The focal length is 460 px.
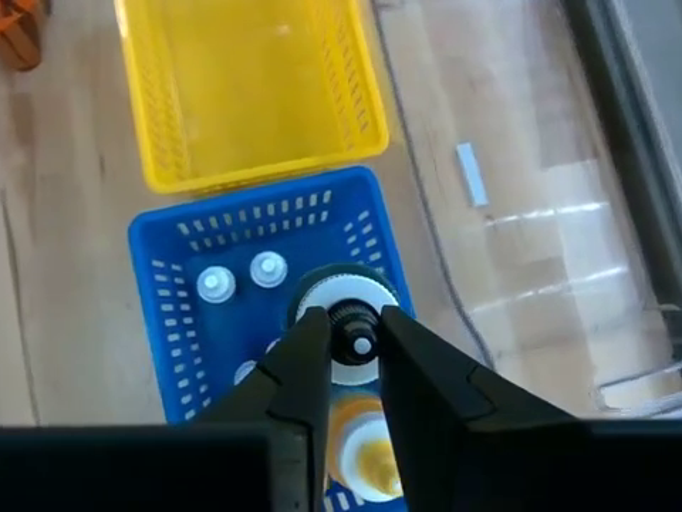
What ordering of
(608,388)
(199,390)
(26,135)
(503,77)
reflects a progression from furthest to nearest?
(503,77)
(608,388)
(26,135)
(199,390)

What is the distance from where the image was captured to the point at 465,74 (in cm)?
29.3

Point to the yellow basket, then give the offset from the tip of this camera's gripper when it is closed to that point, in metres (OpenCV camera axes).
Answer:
[250,86], offset (-0.058, -0.118, 0.160)

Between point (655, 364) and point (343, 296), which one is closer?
point (343, 296)

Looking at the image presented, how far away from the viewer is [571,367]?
27.4cm

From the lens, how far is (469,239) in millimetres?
277

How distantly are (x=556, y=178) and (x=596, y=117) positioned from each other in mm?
51

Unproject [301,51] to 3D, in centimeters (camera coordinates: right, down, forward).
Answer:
(-2.4, -12.2, 27.6)

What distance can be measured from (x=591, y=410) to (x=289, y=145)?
232 mm

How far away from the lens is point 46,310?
0.237 metres

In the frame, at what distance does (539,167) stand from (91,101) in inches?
10.58

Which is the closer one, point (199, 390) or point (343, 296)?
point (343, 296)

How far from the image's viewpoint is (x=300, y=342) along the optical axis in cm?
8.5

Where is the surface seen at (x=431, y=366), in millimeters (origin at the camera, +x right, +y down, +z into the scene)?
(15, 18, 77)

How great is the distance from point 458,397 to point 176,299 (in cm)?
17.5

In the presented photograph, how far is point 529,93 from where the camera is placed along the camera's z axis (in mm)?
297

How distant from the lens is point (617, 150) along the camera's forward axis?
294 mm

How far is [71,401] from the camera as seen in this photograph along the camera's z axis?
0.233 meters
